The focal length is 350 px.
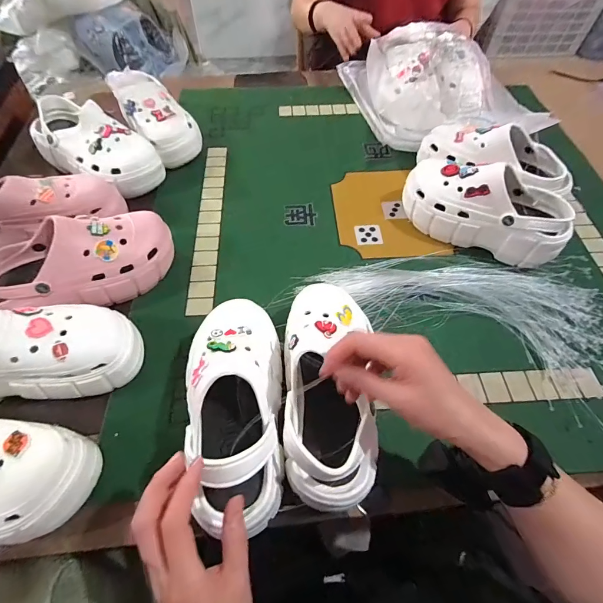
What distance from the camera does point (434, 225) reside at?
57.2 centimetres

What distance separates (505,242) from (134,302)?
1.851ft

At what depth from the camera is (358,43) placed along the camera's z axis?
0.76 metres

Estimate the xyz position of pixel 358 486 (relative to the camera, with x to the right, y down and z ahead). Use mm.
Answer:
(54, 176, 334)

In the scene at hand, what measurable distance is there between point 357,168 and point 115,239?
474mm

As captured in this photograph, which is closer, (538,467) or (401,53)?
(538,467)

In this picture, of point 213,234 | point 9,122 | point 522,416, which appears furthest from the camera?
point 9,122

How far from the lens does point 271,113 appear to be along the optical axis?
2.611 feet

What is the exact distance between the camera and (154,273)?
515mm

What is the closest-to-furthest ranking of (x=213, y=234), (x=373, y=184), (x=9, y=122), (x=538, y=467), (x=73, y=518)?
(x=538, y=467) → (x=73, y=518) → (x=213, y=234) → (x=373, y=184) → (x=9, y=122)

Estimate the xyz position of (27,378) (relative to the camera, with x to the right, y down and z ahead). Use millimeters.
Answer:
(-312, 88, 401)

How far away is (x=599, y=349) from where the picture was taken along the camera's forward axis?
47.8 cm

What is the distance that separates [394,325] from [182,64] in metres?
1.09

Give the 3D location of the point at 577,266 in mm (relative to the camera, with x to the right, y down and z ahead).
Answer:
(443, -56, 563)

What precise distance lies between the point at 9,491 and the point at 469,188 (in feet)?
2.17

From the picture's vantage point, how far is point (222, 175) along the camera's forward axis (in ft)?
2.24

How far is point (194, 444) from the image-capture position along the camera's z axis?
0.34m

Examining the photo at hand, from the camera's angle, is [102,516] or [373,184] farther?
[373,184]

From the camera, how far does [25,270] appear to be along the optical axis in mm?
491

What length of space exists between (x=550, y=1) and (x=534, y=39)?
187mm

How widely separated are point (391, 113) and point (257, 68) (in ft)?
6.01

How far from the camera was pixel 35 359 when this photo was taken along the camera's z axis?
384 mm
